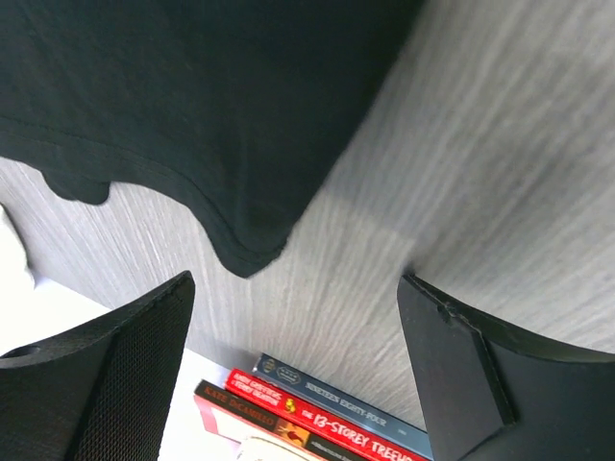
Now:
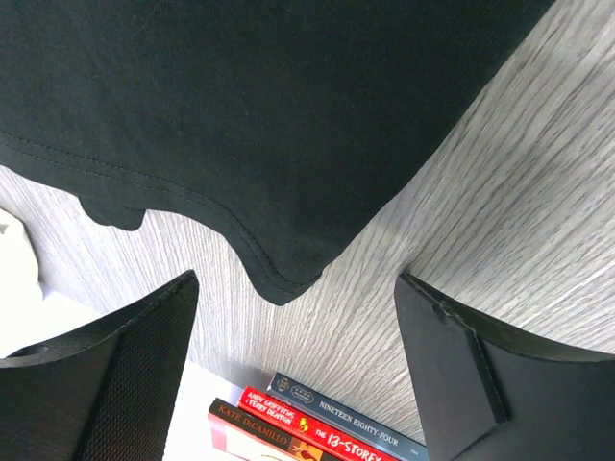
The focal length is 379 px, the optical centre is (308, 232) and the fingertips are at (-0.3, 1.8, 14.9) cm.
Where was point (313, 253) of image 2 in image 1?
[270, 220]
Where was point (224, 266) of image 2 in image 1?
[196, 242]
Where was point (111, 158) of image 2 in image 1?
[65, 126]
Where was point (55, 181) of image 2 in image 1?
[11, 152]
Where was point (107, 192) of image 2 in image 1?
[65, 163]
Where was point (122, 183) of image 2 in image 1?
[79, 153]
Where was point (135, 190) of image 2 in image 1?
[93, 160]
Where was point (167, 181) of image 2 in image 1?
[124, 149]
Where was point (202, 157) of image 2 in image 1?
[155, 122]
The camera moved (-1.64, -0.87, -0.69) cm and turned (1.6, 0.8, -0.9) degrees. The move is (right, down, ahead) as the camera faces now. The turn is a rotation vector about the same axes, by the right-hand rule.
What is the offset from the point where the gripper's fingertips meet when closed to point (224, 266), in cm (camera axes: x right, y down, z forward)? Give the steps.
In image 1: (196, 242)
Lens distortion: small
Corrected for the turn = (196, 242) rotated by (-1.6, -0.8, 0.9) degrees = (190, 251)
Disparity in x = 190 - 224 = -34 px
Pixels from centre = 190 - 308 = -118 px
Depth = (focal length · move right - pixels from centre · move ahead) / disparity = (379 · (-1.64) - (-118) · (-0.69)) / (-34) = (-621.56 - 81.42) / (-34) = -702.98 / (-34) = 20.7 cm
Right of the camera = (x - centre x) · depth / focal length = (224 - 308) · 20.7 / 379 = -4.6 cm
Down from the camera = (y - centre y) · depth / focal length = (266 - 232) · 20.7 / 379 = 1.9 cm
Offset = (right, down, depth) - fingertips = (-4.6, 1.9, 20.7) - (-0.3, 1.8, 14.9) = (-4.3, 0.1, 5.8) cm
Between the fingers? no
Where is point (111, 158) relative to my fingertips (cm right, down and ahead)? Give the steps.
In image 1: (65, 126)
Lens distortion: small
Corrected for the turn = (65, 126) rotated by (-1.6, -0.8, 0.9) degrees = (61, 133)
Disparity in x = 61 - 111 = -50 px
Pixels from centre = 61 - 308 = -247 px
Depth = (focal length · move right - pixels from centre · move ahead) / disparity = (379 · (-1.64) - (-247) · (-0.69)) / (-50) = (-621.56 - 170.43) / (-50) = -791.99 / (-50) = 15.8 cm
Right of the camera = (x - centre x) · depth / focal length = (111 - 308) · 15.8 / 379 = -8.2 cm
Down from the camera = (y - centre y) · depth / focal length = (158 - 232) · 15.8 / 379 = -3.1 cm
Offset = (right, down, depth) - fingertips = (-8.2, -3.1, 15.8) - (-0.3, 1.8, 14.9) = (-7.9, -4.9, 0.9) cm
Between the fingers? no
